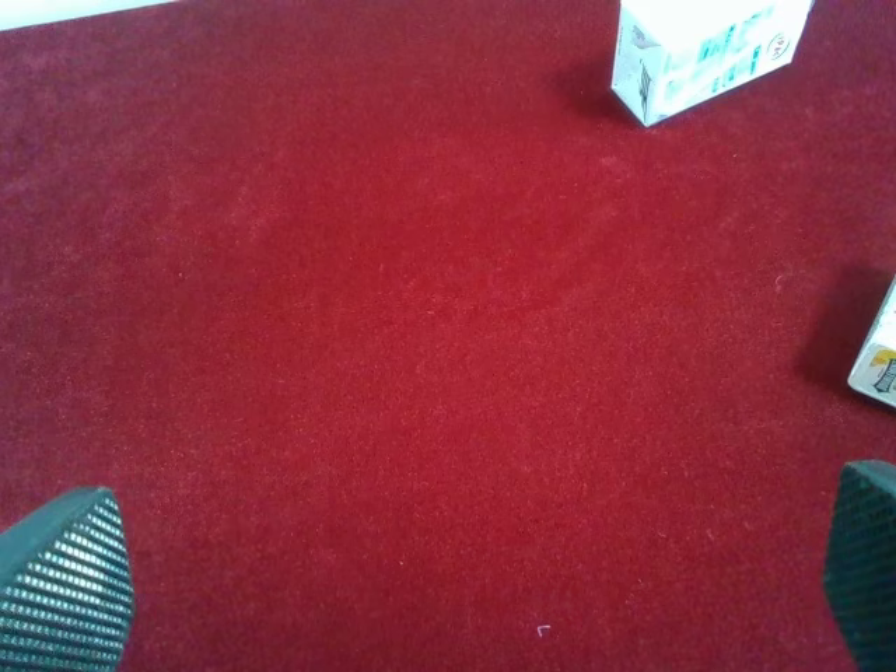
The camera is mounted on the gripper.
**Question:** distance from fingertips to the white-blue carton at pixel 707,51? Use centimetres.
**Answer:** 43.5

